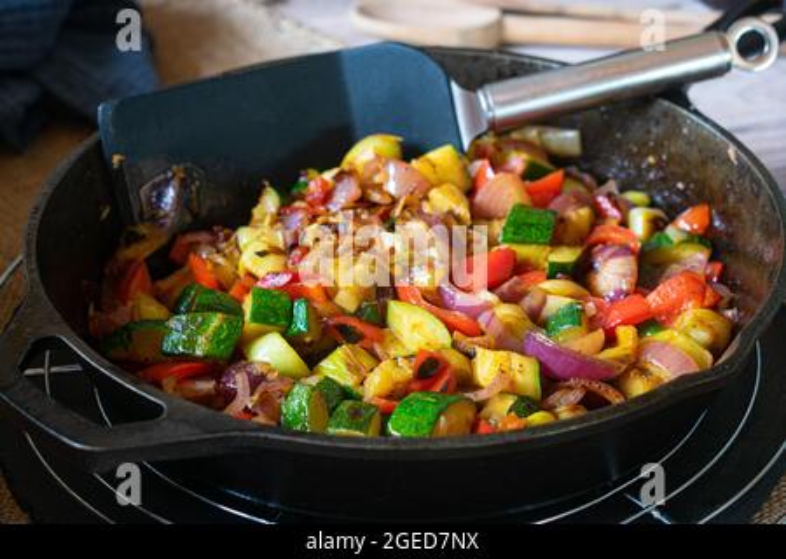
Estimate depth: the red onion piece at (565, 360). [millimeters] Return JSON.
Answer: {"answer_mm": 500}
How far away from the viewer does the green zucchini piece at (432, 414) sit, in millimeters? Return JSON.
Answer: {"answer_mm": 466}
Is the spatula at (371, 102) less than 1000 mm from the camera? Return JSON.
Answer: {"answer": true}
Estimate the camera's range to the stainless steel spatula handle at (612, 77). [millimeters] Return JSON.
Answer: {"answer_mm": 581}
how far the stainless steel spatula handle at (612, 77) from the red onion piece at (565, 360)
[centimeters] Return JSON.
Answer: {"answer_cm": 13.7}
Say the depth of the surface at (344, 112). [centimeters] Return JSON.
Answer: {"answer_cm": 61.8}
